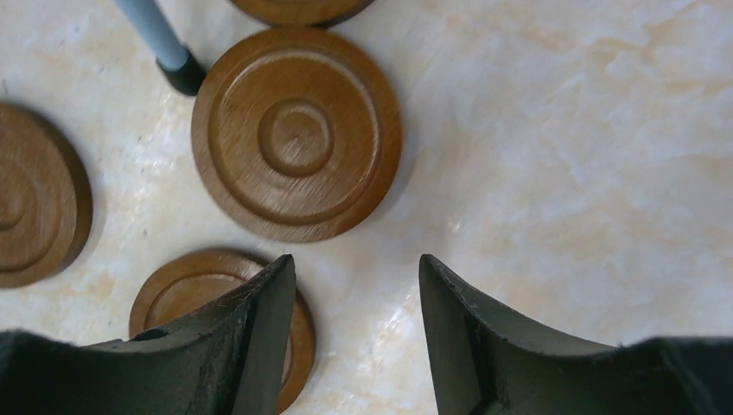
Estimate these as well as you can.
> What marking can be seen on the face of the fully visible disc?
It has concentric circular grooves around a round center.
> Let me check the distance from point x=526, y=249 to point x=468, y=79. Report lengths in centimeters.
9.5
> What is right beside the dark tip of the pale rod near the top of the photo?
A round brown wooden disc is right next to the dark tip.
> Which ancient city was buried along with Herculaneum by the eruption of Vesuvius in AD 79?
Pompeii
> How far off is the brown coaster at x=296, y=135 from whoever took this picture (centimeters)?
19.4
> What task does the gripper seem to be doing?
Picking up or arranging the round discs
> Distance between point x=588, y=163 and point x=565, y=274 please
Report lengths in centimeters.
6.0
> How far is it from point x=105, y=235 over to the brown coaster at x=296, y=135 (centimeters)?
13.4
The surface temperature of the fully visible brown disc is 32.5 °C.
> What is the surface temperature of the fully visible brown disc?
32.5 °C
